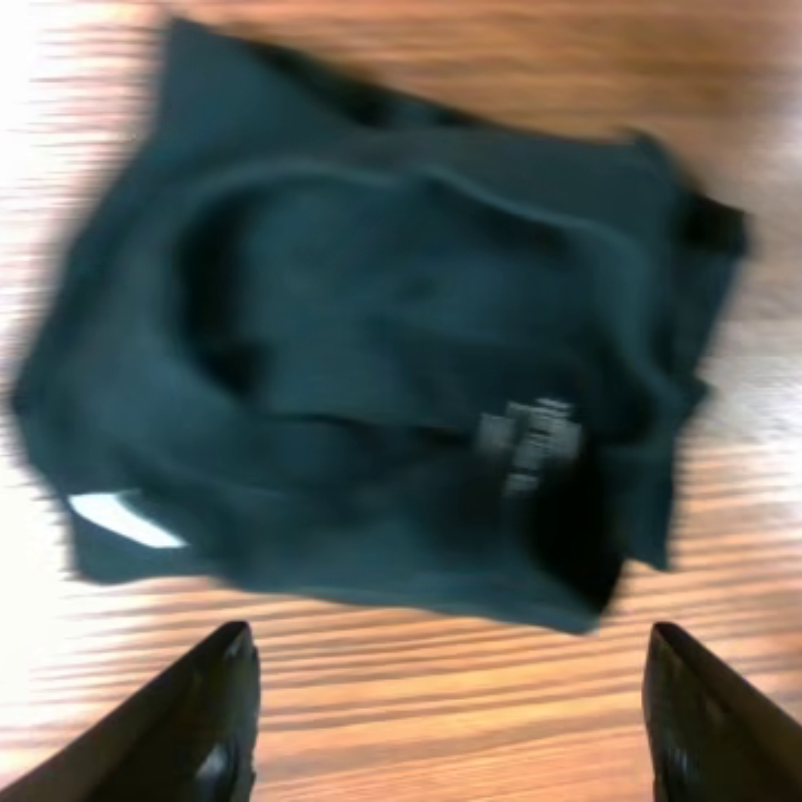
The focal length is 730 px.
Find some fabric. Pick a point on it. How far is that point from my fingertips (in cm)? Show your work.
Where the fingertips would meet: at (450, 659), depth: about 9.5 cm
Fabric: at (359, 390), depth: about 16.5 cm
Forward = object depth - fingertip depth = 16.5 - 9.5 = 7.0 cm
Right of the fingertips: about -2.1 cm
Down from the fingertips: about -3.7 cm
Straight-line distance = sqrt(forward^2 + right^2 + down^2) = sqrt(7.0^2 + (-2.1)^2 + (-3.7)^2) = 8.2 cm
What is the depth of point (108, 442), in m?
0.153
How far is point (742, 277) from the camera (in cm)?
23.0
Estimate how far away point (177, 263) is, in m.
0.142
